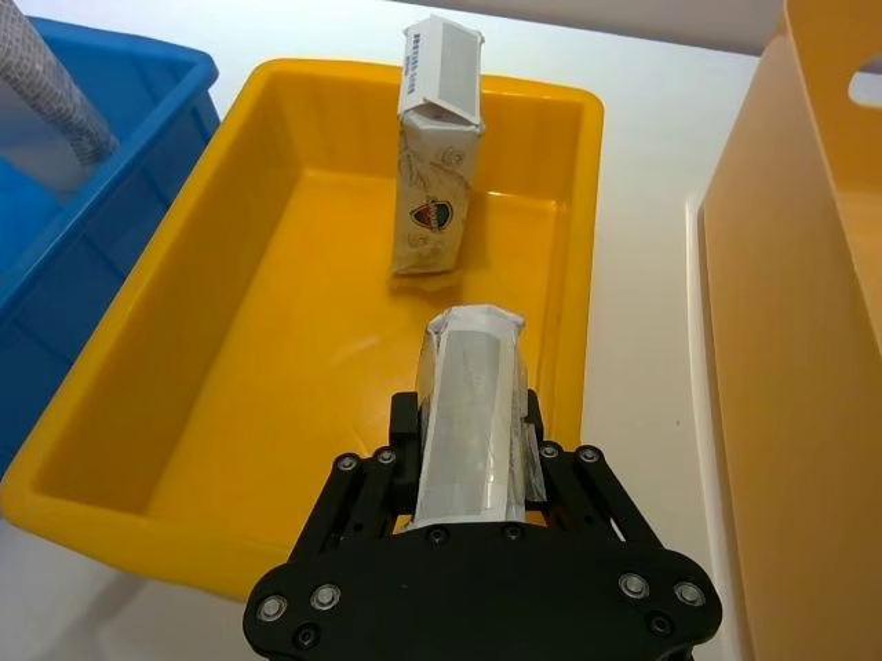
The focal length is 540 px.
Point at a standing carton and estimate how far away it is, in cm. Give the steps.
Position in the image: (437, 152)
Opposite edges: (399, 144), (479, 147)
Apparent size = √((479 − 399)² + (147 − 144)²) = 80 px
Physical size ≈ 3.2 cm
Distance from the camera = focal length × physical size / apparent size = 540 × 3.2 / 80 = 21.6 cm
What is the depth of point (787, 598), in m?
0.169
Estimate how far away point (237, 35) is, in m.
0.412
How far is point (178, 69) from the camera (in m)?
0.287
